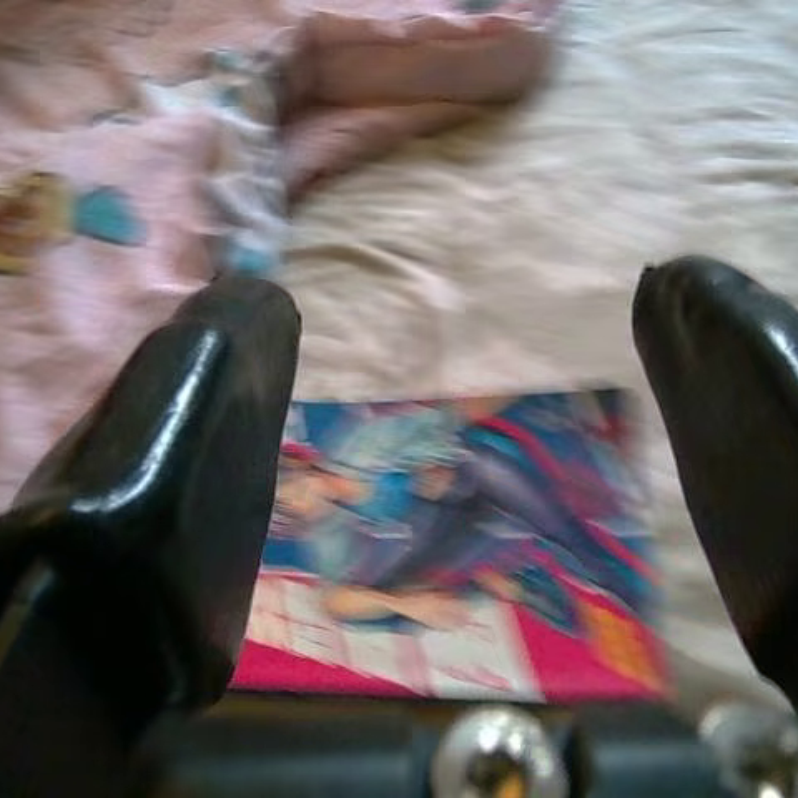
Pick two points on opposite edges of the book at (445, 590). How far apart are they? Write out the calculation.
True span ≈ 14.6 cm
Edge pixels: (438, 401), (450, 697)
Span in pixels = √((450 − 438)² + (697 − 401)²) = 296 px
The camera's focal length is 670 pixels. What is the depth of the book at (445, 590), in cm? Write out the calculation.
Distance from the camera = focal length × true span / span in pixels = 670 × 14.6 / 296 = 33.0 cm
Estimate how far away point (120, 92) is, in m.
0.581
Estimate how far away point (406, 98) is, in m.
0.524
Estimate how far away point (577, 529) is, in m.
0.304
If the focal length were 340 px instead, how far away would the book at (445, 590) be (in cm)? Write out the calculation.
Distance from the camera = focal length × true span / span in pixels = 340 × 14.6 / 296 = 16.8 cm
